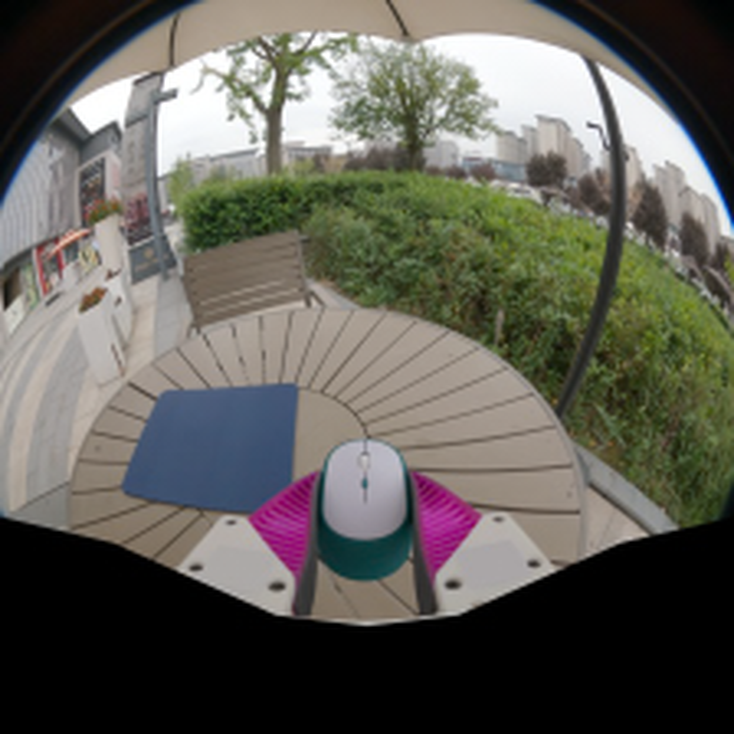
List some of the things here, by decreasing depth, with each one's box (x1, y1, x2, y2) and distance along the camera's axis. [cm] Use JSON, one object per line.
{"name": "green tree", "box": [167, 154, 197, 210], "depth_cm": 318.4}
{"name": "brown wooden chair", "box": [184, 229, 321, 331], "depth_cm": 97.3}
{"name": "blue mouse pad", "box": [121, 383, 298, 511], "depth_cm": 32.8}

